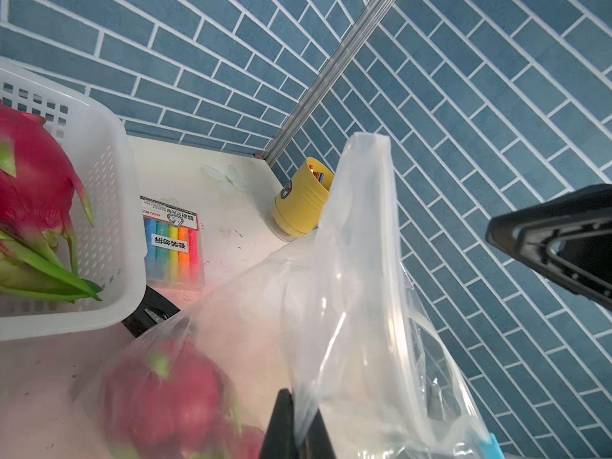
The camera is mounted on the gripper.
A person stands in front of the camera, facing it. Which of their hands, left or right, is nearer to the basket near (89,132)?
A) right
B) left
A
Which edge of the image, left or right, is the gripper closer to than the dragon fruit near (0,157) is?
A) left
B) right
B
